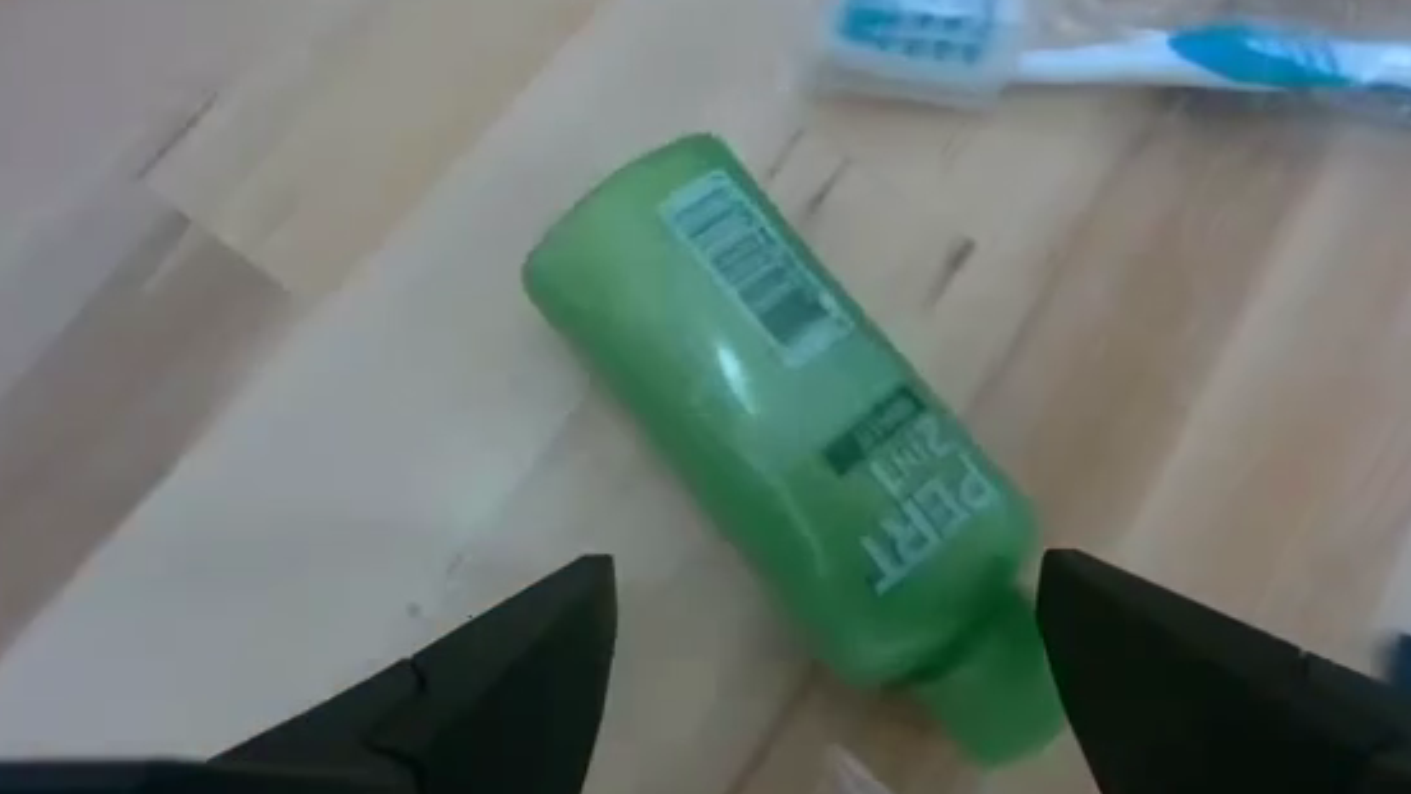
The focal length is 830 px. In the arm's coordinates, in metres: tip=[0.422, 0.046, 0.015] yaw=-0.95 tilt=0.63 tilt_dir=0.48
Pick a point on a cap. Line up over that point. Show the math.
Cap: at (993, 693)
Spot straight below the gripper: (839, 576)
Error right in the image ≈ 0.023 m
Error up in the image ≈ -0.015 m
Image right, in the arm's axes = (cos(yaw), sin(yaw)) = (cos(-0.95), sin(-0.95)) = (0.582, -0.813)
Image up, in the arm's axes = (-sin(yaw), cos(yaw)) = (0.813, 0.582)
Move = error right × image right + error up × image up = 0.023 × (0.582, -0.813) + (-0.015) × (0.813, 0.582) = (0.001, -0.027) m
New position = tip + move = (0.422, 0.046) + (0.001, -0.027) = (0.423, 0.019) m
Distance to move = √(0.001² + (-0.027)²) = 0.027 m
Lined up before moving (within 0.02 m)? 0.027 ≥ 0.02, so no
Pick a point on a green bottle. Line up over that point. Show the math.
Green bottle: at (827, 460)
Spot straight below the gripper: (839, 576)
Error right in the image ≈ -0.002 m
Error up in the image ≈ 0.015 m
Image right, in the arm's axes = (cos(yaw), sin(yaw)) = (cos(-0.95), sin(-0.95)) = (0.582, -0.813)
Image up, in the arm's axes = (-sin(yaw), cos(yaw)) = (0.813, 0.582)
Move = error right × image right + error up × image up = -0.002 × (0.582, -0.813) + 0.015 × (0.813, 0.582) = (0.011, 0.010) m
New position = tip + move = (0.422, 0.046) + (0.011, 0.010) = (0.433, 0.056) m
Distance to move = √(0.011² + 0.010²) = 0.015 m
Lined up before moving (within 0.02 m)? 0.015 < 0.02, so yes
